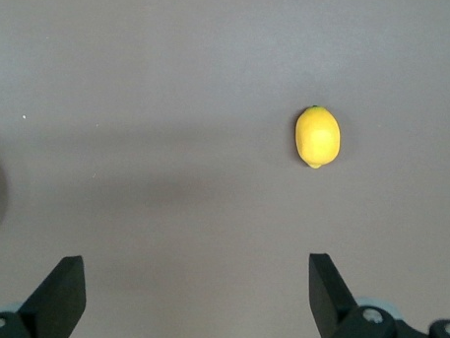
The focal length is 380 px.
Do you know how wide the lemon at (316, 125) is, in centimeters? roughly 6.6 centimeters
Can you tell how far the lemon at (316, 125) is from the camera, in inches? roughly 21.5 inches
